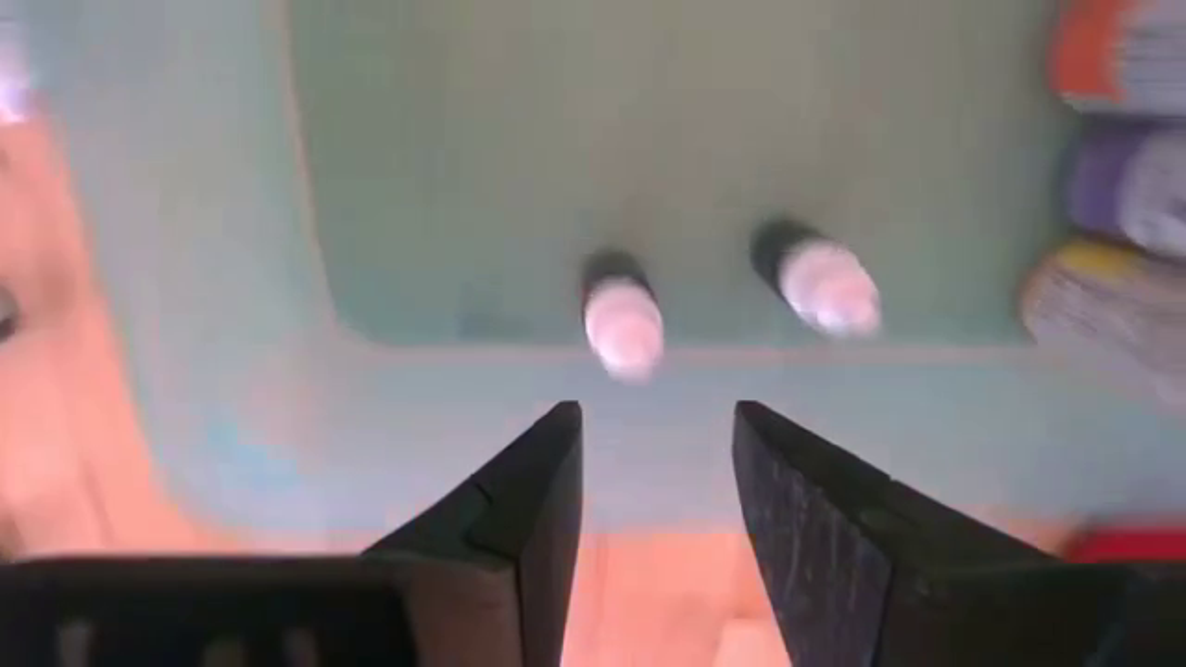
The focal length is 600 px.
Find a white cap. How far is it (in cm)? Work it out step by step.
Position in the image: (623, 317)
Edge pixels: (586, 330), (662, 330)
Size in the image = 662 - 586 = 76 px
True size: about 1.7 cm
Depth = focal length * true size / size in the image = 600 * 1.7 / 76 = 13.4 cm
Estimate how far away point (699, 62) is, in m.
0.147
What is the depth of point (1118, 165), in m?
0.144
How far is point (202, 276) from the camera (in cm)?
16.1
